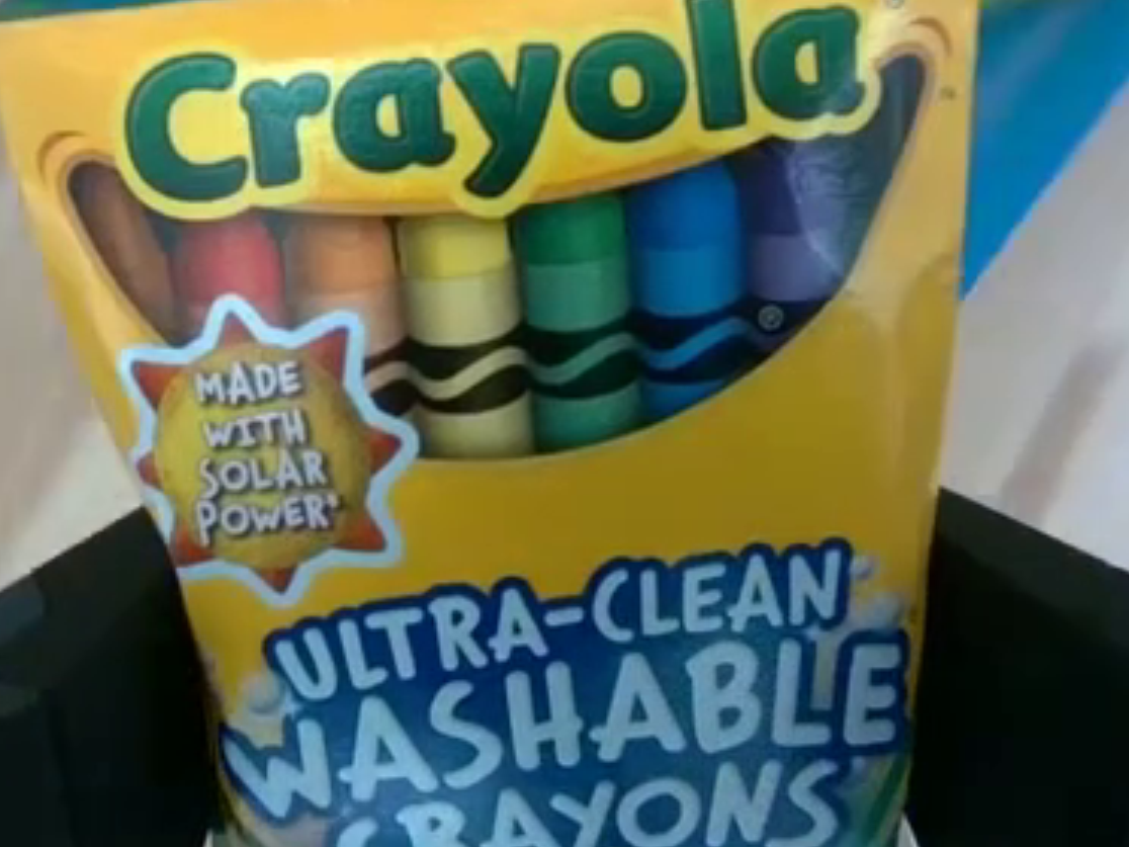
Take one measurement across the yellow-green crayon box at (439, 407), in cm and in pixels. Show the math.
Physical span ≈ 6.1 cm
Opposite edges: (111, 431), (949, 370)
Apparent span = sqrt((949 - 111)^2 + (431 - 370)^2) = 840 px
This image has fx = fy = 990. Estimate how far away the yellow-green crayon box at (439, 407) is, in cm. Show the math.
Depth = focal length * physical span / apparent span = 990 * 6.1 / 840 = 7.2 cm
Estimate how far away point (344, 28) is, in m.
0.06
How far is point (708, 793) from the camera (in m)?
0.07
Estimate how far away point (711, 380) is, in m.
0.07
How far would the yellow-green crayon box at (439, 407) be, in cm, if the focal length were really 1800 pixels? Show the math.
Depth = focal length * physical span / apparent span = 1800 * 6.1 / 840 = 13.1 cm
